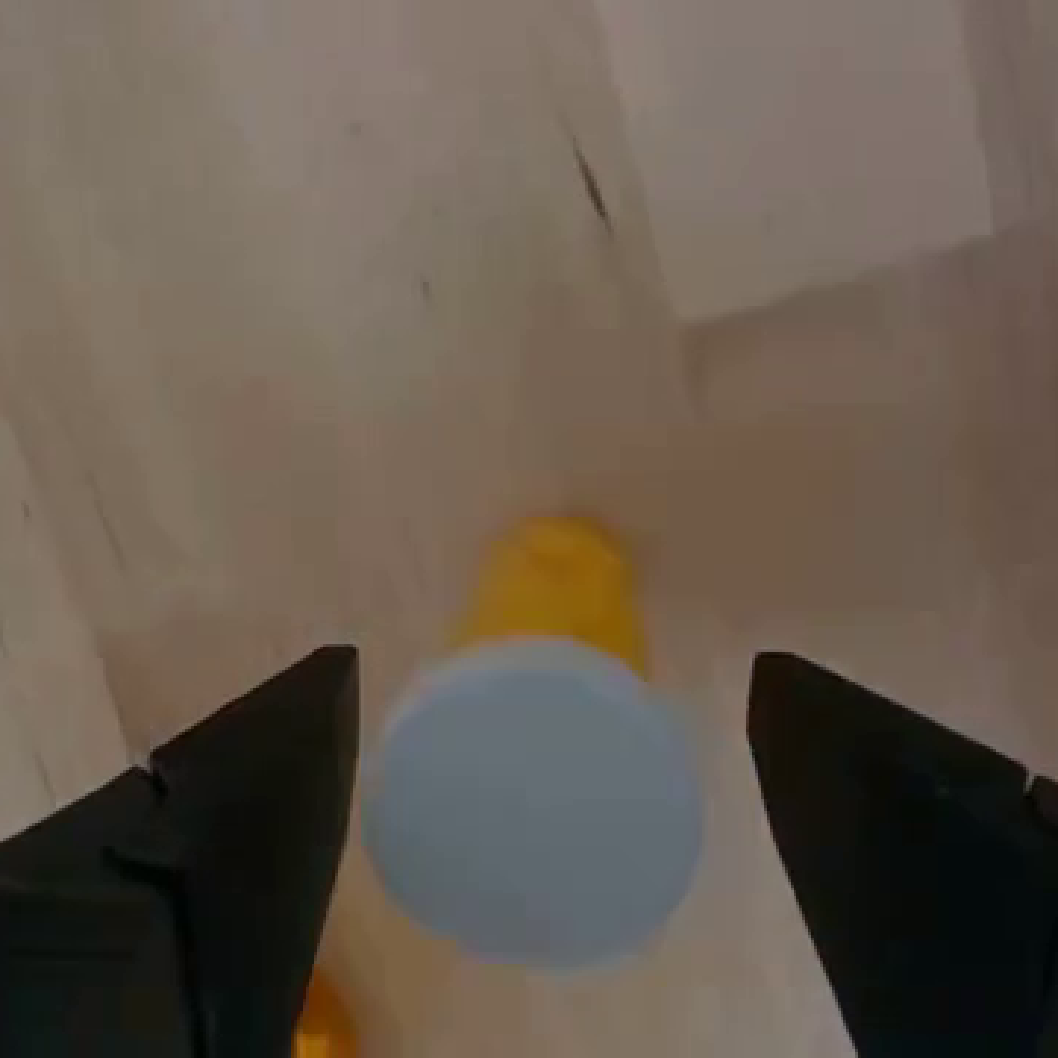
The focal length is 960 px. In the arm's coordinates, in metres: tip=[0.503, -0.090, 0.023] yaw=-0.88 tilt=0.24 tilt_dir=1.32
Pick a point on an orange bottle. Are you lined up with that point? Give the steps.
Orange bottle: at (527, 771)
Spot straight below the gripper: (573, 703)
Offset right in the picture ≈ -0.002 m
Offset up in the picture ≈ 0.005 m, after correcting for the viewing angle (in raw pixels, the point is below the landing spot)
Picture right, in the arm's axes = (cos(yaw), sin(yaw)) = (cos(-0.88), sin(-0.88)) = (0.637, -0.771)
Picture up, in the arm's axes = (-sin(yaw), cos(yaw)) = (0.771, 0.637)
Move = offset right × picture right + offset up × picture up = -0.002 × (0.637, -0.771) + 0.005 × (0.771, 0.637) = (0.003, 0.005) m
New position = tip + move = (0.503, -0.090) + (0.003, 0.005) = (0.506, -0.085) m
Length of the move = √(0.003² + 0.005²) = 0.006 m
Lined up (within 0.02 m)? 0.006 < 0.02, so yes
